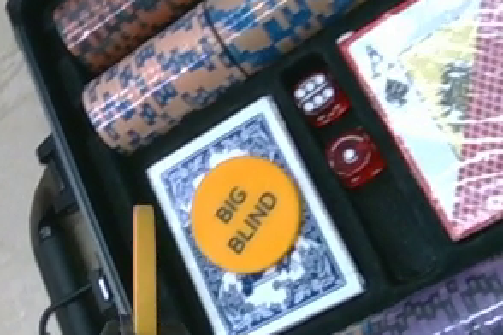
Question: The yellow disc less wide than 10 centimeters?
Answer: yes

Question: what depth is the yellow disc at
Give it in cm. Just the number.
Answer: 30.8

